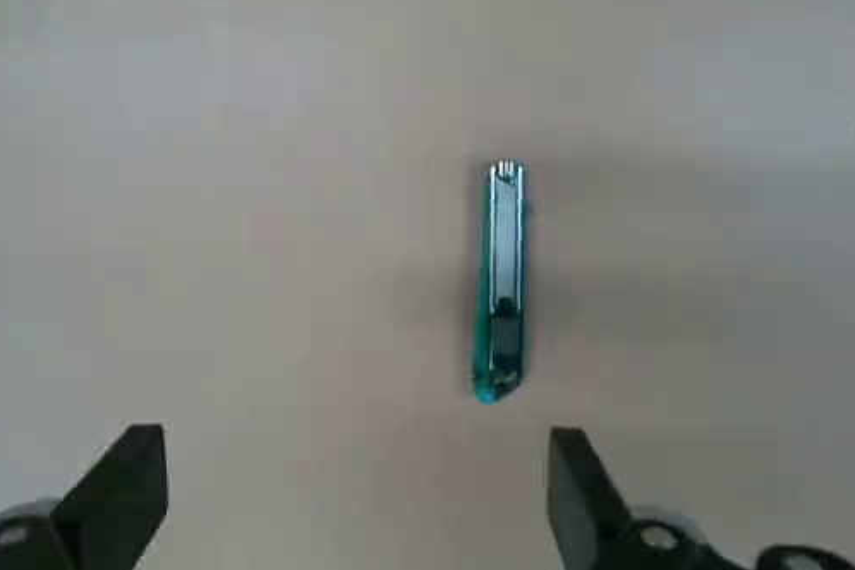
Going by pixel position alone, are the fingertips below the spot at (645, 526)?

No.

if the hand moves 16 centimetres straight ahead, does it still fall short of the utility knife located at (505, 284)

Yes.

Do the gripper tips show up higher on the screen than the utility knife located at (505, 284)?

No.

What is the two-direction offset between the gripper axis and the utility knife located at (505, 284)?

Aligning the claw with the utility knife located at (505, 284) in the gripper frame takes 7.8 centimetres to the right and 3.0 centimetres down.

